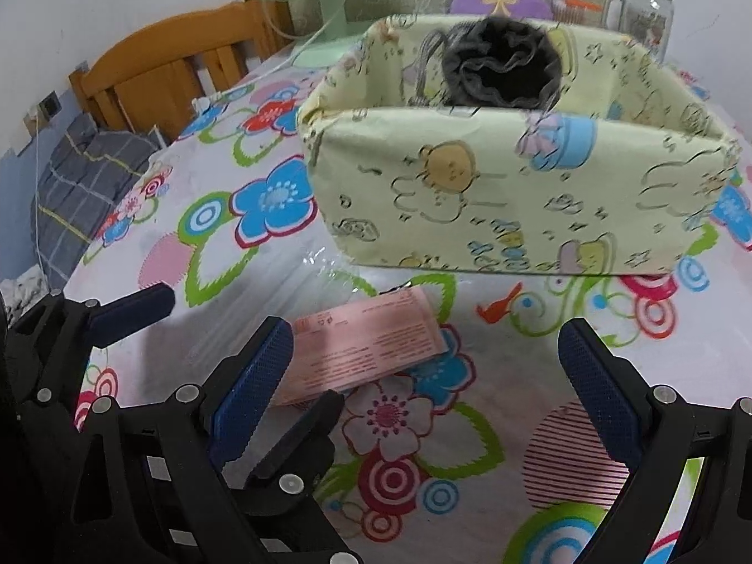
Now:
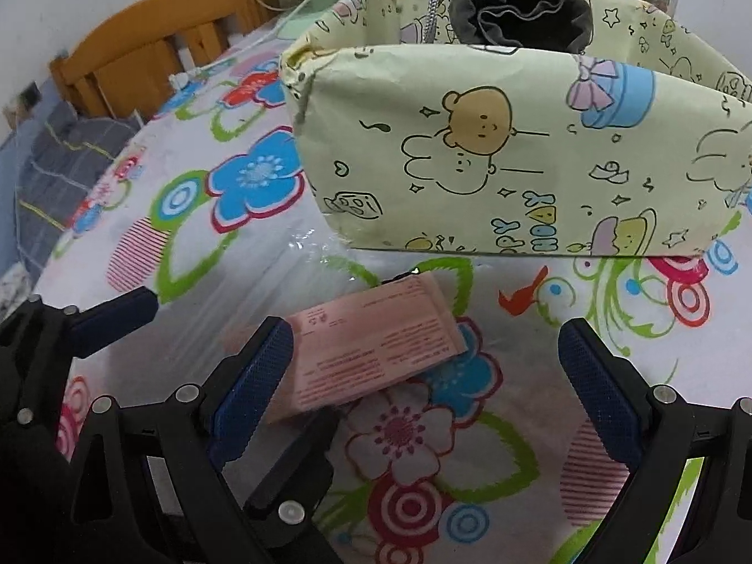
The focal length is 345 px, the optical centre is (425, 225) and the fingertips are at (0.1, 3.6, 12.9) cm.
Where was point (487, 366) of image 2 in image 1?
[464, 364]
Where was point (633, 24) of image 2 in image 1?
[616, 58]
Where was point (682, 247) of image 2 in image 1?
[646, 266]
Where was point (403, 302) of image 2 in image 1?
[395, 309]
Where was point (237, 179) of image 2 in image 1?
[258, 201]
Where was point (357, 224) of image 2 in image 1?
[359, 245]
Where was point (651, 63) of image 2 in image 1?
[628, 96]
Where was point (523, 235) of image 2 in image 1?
[496, 256]
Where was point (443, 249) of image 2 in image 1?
[431, 267]
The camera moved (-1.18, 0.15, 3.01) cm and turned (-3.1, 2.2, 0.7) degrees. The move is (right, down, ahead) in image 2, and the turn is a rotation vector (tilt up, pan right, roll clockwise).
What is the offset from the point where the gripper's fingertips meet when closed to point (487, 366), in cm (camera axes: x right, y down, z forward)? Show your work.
In image 1: (464, 364)
Lens distortion: too large to triangulate
Estimated depth ≈ 12.7 cm
Right of the camera ≈ 2.5 cm
Down from the camera ≈ 5.6 cm
From the fingertips = (right, down, depth) - fingertips = (2.5, 5.6, 12.7) - (0.1, 3.6, 12.9) = (2.4, 2.0, -0.2) cm
Between the fingers? maybe
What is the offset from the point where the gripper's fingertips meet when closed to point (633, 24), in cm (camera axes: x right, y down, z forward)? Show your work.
In image 1: (616, 58)
Lens distortion: too large to triangulate
Estimated depth ≈ 17.9 cm
Right of the camera ≈ 14.7 cm
Down from the camera ≈ -14.2 cm
From the fingertips = (right, down, depth) - fingertips = (14.7, -14.2, 17.9) - (0.1, 3.6, 12.9) = (14.6, -17.8, 5.0) cm
Between the fingers? no
